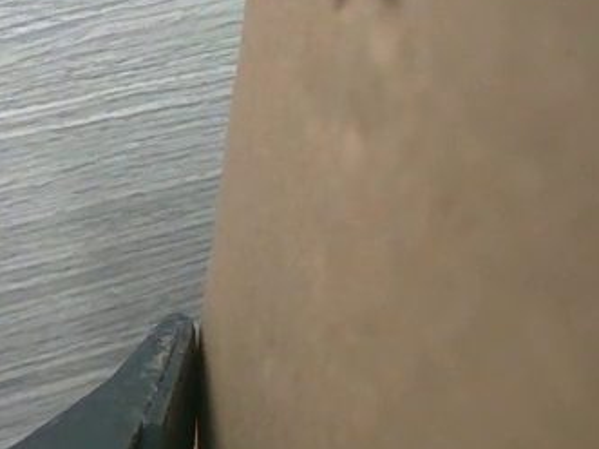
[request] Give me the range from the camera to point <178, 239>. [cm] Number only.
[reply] 19.8
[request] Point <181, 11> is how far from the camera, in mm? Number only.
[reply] 222
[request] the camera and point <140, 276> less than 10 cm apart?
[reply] No.
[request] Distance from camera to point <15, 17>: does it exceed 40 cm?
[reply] No.
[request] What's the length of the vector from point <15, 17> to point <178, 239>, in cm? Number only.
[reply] 7.8
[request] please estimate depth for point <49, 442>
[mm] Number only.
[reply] 85
